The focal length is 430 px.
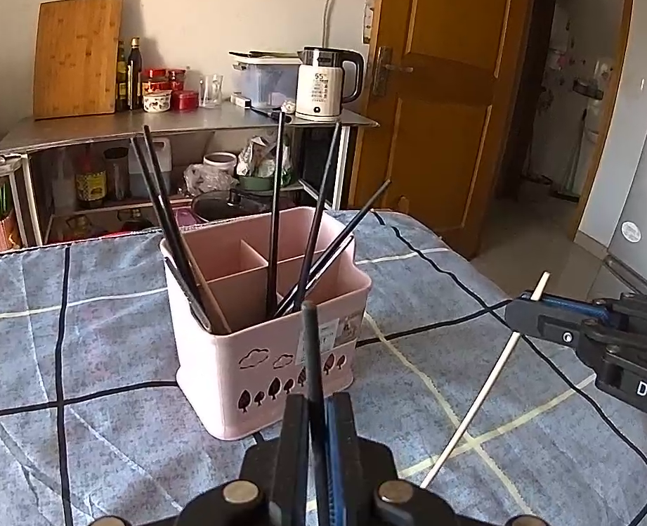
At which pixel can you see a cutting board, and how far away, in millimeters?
[78,53], 1193 millimeters

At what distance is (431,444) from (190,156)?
4.963ft

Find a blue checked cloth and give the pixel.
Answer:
(41,443)

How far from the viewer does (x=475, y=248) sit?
85.93 inches

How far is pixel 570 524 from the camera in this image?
263 mm

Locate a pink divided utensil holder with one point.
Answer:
(252, 374)

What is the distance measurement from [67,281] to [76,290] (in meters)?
0.03

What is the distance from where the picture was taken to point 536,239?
2.65 meters

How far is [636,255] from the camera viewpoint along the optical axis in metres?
0.87

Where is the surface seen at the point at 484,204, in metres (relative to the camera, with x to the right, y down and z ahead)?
(0.796, -0.299, 2.034)

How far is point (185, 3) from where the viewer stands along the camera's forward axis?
132.5 cm

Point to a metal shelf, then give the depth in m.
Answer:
(180, 129), 1.153 m

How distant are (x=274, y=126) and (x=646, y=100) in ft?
7.95

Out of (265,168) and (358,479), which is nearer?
(358,479)

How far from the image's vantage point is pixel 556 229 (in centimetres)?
289.6

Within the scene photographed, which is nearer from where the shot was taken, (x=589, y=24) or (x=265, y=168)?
(x=265, y=168)

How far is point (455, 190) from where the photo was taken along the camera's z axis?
1.90 meters

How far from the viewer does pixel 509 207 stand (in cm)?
308.2

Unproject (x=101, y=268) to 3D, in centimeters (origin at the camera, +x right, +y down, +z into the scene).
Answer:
(-28.5, 0.3, 50.6)

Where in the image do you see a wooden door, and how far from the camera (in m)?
(433, 35), 1.441 m

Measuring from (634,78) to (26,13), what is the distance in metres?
3.20

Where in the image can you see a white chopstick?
(485, 387)
